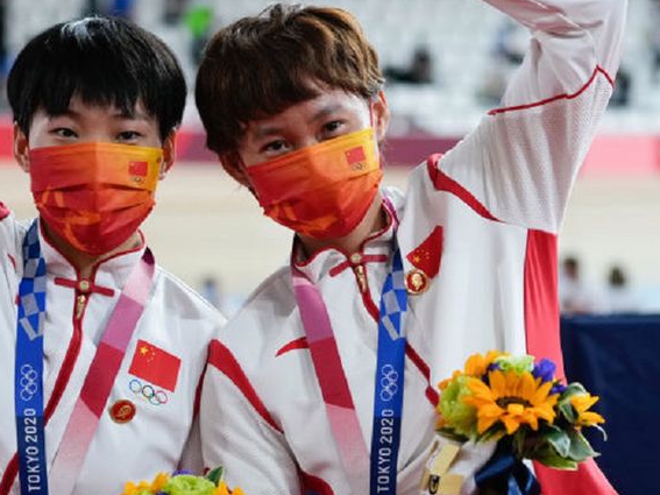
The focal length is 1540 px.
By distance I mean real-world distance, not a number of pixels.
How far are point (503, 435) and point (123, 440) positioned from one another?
2.41 ft

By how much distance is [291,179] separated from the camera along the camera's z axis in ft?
7.57

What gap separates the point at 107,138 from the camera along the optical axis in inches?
96.3

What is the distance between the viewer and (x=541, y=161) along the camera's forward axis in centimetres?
238

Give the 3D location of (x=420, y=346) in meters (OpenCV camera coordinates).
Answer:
(0.14, 0.15, 2.30)

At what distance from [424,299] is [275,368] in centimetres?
25

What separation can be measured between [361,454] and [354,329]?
0.65ft

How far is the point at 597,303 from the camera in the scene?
48.0ft

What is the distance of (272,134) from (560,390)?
680mm

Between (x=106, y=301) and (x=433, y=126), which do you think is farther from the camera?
(x=433, y=126)

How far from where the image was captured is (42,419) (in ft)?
7.66

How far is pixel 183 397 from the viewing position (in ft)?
7.96

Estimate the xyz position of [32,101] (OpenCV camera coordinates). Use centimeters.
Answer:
(-49, -24, 251)

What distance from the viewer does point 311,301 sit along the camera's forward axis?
232 centimetres

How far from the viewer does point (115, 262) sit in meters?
2.51

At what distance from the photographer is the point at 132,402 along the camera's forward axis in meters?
2.38

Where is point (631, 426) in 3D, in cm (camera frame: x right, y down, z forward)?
(86, 51, 443)

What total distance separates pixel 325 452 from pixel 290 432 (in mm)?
60

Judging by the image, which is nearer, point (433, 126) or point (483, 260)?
point (483, 260)

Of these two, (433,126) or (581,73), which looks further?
(433,126)

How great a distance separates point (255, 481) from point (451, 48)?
60.7 ft
